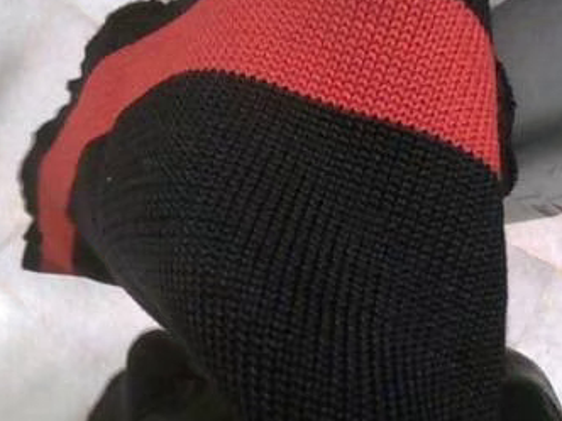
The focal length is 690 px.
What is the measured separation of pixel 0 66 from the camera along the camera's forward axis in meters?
0.87

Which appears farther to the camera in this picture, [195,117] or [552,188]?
[552,188]

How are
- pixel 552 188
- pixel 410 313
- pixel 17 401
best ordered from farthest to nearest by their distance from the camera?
pixel 17 401
pixel 552 188
pixel 410 313

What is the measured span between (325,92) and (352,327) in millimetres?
23

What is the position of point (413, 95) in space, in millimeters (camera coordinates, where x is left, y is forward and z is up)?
(-13, 67, 11)

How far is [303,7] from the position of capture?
0.07 meters

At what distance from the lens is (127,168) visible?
73 mm

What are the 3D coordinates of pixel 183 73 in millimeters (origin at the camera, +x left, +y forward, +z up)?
(10, 76, 14)

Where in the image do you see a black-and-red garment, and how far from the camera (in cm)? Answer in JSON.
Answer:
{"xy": [339, 218], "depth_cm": 6.1}

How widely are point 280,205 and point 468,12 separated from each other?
2.9 cm

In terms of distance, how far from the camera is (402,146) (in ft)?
0.21

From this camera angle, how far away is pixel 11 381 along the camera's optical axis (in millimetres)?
731

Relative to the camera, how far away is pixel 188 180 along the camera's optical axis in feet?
0.22

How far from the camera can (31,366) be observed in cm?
74.0

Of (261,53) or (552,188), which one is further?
(552,188)

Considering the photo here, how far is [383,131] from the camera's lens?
0.07 metres

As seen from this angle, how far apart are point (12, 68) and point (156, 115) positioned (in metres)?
0.87
